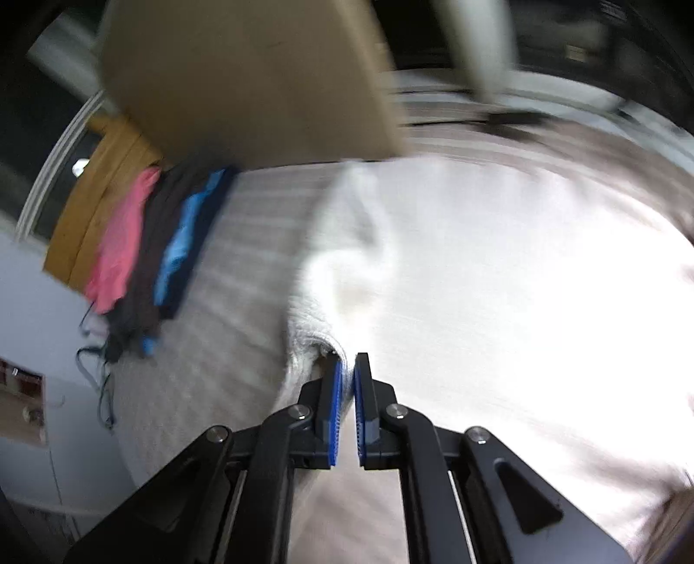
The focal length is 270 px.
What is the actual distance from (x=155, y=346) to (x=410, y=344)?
33.7cm

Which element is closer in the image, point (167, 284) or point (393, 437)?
point (393, 437)

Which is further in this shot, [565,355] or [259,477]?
[565,355]

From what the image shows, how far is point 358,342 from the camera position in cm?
15.8

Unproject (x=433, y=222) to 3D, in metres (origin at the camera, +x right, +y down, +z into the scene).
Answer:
(0.067, -0.052, 0.193)

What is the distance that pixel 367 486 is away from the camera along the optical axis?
136 millimetres

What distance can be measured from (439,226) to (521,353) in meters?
0.11

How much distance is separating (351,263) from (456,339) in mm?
81

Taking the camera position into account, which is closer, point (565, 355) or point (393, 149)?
point (565, 355)

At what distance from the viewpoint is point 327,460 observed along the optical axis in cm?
6.0

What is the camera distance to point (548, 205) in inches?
6.15

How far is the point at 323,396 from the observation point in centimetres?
8.3

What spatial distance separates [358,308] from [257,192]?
22.9 cm

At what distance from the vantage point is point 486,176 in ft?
0.62

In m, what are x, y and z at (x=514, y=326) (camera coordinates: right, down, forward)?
(0.106, 0.023, 0.143)

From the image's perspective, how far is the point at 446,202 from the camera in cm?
19.5

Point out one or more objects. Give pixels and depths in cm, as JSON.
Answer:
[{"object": "sweater", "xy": [498, 277], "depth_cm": 15.9}]

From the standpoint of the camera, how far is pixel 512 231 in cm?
16.5
